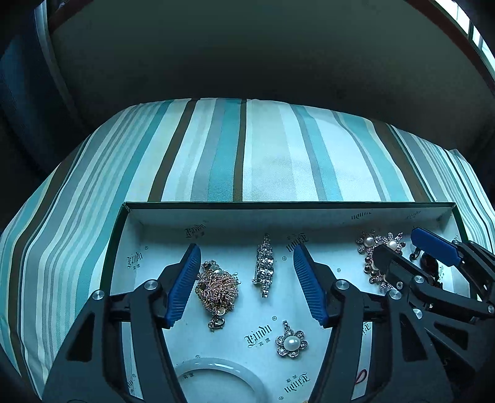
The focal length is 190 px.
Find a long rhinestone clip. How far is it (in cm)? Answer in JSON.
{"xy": [264, 267], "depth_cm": 12.3}
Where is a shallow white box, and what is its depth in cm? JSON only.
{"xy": [133, 236], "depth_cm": 12.4}
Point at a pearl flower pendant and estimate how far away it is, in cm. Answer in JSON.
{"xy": [291, 341], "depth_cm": 9.6}
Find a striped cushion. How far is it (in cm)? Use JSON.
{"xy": [247, 155], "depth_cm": 19.7}
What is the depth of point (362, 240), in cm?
13.7
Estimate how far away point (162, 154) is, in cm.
21.3
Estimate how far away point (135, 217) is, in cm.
12.3
